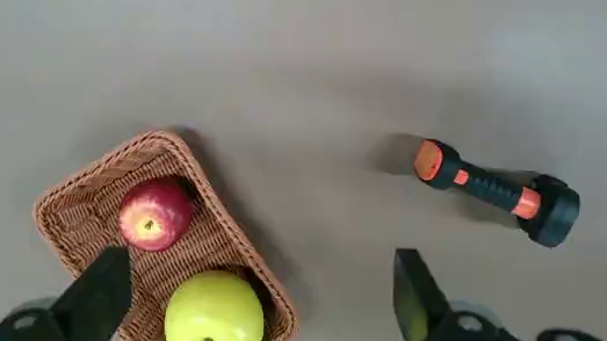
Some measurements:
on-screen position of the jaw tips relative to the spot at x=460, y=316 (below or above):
above
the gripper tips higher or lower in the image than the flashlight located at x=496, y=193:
lower
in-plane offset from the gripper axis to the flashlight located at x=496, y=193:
0.228 metres right, 0.082 metres down
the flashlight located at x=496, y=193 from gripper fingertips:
0.407 metres
